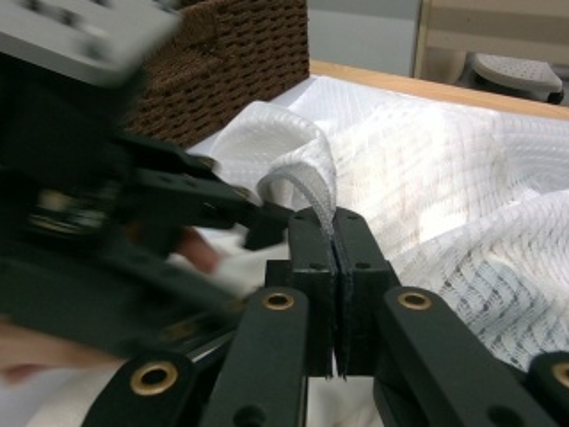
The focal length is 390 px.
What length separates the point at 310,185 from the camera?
5.34 inches

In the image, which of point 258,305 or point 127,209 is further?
point 127,209

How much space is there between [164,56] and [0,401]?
0.263 meters

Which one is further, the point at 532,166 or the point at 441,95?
the point at 441,95

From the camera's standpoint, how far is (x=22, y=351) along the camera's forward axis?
0.126 meters

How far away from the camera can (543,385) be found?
6.2 centimetres

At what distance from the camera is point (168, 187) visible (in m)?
0.141

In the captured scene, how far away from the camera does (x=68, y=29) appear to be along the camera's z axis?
78 millimetres

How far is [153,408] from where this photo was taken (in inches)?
2.32

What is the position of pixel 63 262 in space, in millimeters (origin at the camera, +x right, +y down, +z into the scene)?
(-54, 12, 95)

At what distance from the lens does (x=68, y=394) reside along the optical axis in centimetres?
19.6

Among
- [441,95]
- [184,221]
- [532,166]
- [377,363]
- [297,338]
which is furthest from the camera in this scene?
[441,95]

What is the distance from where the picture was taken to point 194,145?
0.382m

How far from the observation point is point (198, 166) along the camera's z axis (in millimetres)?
166

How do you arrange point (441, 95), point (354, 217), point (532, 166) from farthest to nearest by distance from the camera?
point (441, 95), point (532, 166), point (354, 217)

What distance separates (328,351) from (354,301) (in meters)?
0.015

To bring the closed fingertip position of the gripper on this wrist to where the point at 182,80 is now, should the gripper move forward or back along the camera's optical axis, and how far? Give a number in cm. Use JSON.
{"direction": "forward", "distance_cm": 23.1}

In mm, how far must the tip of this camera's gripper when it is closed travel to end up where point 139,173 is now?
74

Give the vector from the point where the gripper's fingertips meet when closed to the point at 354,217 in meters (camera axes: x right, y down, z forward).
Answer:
(0.013, -0.005, 0.016)

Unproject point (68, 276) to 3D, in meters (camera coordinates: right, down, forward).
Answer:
(-0.052, 0.015, 0.093)

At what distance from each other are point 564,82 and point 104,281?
83.43 inches

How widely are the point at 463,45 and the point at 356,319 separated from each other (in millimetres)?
1469

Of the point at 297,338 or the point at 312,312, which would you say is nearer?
the point at 297,338

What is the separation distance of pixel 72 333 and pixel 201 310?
3.5 cm

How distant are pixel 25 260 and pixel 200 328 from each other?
5.4 centimetres

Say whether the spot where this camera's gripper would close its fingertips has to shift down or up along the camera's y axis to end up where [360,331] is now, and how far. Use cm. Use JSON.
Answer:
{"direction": "down", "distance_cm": 2.3}

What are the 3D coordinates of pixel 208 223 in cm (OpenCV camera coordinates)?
(-3.1, 0.4, 16.2)
